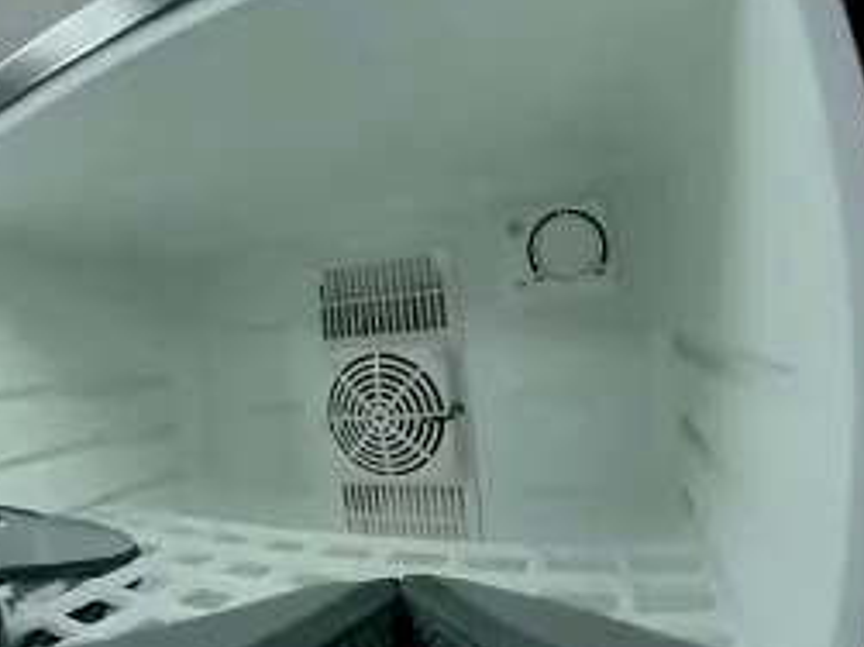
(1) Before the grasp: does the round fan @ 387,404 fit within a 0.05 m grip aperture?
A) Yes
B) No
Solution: B
